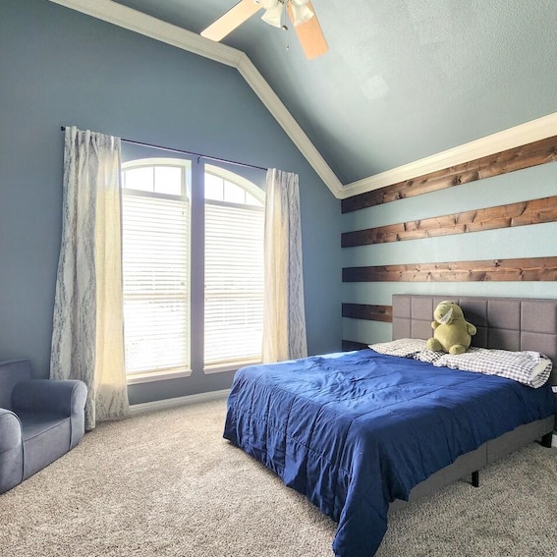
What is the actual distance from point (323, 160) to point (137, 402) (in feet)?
12.1

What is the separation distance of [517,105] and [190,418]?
3954 millimetres

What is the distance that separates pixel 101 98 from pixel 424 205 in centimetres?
348

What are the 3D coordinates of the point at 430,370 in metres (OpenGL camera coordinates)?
(1.20, -0.73, -2.79)

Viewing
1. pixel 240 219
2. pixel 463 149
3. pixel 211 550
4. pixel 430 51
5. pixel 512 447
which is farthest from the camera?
pixel 240 219

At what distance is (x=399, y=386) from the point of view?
7.76 feet

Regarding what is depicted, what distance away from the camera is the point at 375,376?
2611 mm

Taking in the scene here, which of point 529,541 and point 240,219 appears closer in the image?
point 529,541

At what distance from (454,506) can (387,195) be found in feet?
10.8

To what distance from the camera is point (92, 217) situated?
3115 mm

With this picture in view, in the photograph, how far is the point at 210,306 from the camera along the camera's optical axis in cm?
395

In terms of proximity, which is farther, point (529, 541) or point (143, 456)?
point (143, 456)

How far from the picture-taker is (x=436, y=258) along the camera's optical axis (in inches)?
151

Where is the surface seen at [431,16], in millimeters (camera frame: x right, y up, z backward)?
(1157, 1984, -2715)

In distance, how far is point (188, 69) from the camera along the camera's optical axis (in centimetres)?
380

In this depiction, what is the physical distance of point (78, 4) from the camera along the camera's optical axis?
10.5ft

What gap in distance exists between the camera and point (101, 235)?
10.5ft

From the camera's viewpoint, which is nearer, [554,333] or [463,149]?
[554,333]

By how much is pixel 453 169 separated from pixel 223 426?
340cm

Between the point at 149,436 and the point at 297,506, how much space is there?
1.50 meters

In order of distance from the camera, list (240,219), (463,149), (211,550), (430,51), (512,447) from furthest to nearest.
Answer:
(240,219) → (463,149) → (430,51) → (512,447) → (211,550)

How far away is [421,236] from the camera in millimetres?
3955

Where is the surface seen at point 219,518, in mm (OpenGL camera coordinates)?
(-323, -1312, -1886)
